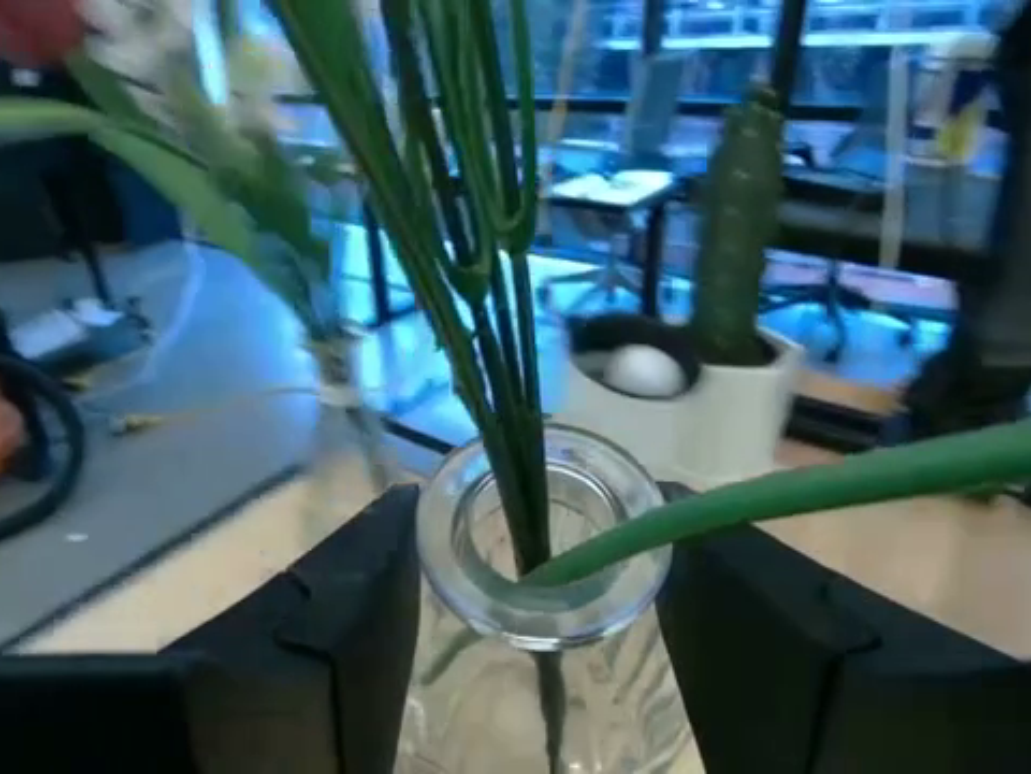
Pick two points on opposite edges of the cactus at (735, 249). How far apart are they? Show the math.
True size: about 23.0 cm
Endpoints: (727, 363), (748, 95)
Size in pixels = sqrt((748 - 727)^2 + (363 - 95)^2) = 269 px
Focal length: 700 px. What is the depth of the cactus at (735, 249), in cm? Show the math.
Depth = focal length * true size / size in pixels = 700 * 23.0 / 269 = 59.9 cm
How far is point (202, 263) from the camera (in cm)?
448.9
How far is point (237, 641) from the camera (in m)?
0.060
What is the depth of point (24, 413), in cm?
234.2
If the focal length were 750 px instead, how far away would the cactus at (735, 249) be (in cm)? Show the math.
Depth = focal length * true size / size in pixels = 750 * 23.0 / 269 = 64.1 cm
